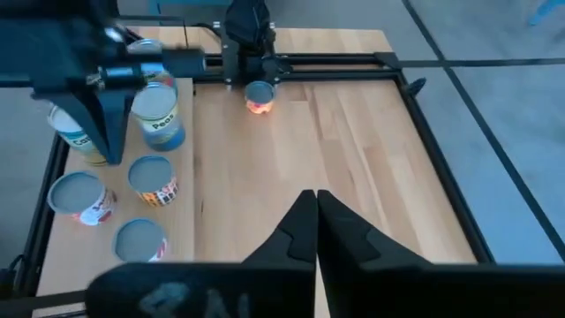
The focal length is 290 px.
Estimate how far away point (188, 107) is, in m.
0.548
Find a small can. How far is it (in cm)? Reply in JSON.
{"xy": [81, 199], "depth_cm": 38.4}
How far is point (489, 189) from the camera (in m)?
1.648
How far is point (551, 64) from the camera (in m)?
2.356
